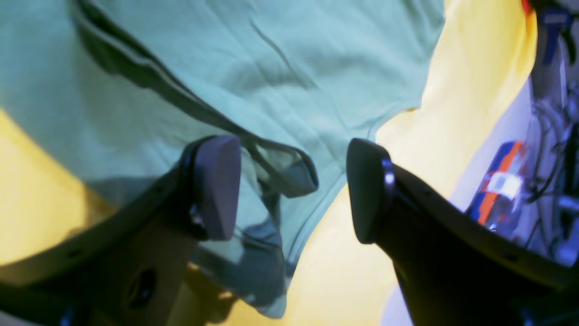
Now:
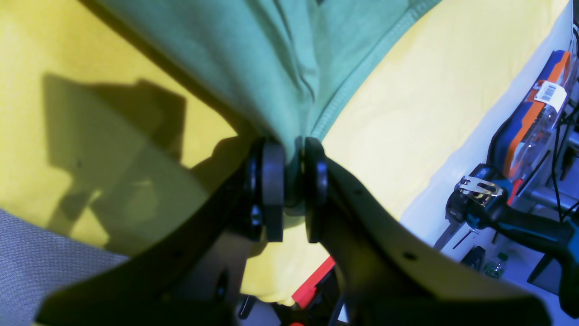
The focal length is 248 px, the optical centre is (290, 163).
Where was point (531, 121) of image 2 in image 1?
[488, 209]
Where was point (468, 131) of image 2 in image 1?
hidden
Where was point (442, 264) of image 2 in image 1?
on the gripper
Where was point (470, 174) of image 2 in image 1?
hidden
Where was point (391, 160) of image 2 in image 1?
[364, 257]
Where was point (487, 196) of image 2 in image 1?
hidden
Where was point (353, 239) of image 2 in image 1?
on the gripper
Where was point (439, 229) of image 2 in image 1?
hidden
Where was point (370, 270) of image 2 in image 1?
on the gripper
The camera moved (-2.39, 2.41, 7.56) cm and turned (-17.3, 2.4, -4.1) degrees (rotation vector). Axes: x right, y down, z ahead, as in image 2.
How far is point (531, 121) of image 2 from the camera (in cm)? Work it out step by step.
Match in image 1: (488, 209)
Lens distortion: small
Corrected for the turn = (488, 209) rotated by (17.3, -2.4, 4.1) degrees = (467, 146)
Disparity in x = 467 - 531 = -64 px
Pixels from centre = 467 - 290 = 177 px
Depth = (focal length · move right - pixels from centre · move ahead) / disparity = (248 · (-2.39) - 177 · 7.56) / (-64) = (-592.72 - 1338.12) / (-64) = -1930.84 / (-64) = 30.2 cm
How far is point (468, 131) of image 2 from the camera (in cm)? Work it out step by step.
Match in image 1: hidden, so can't triangulate
Depth ≈ 27.2 cm
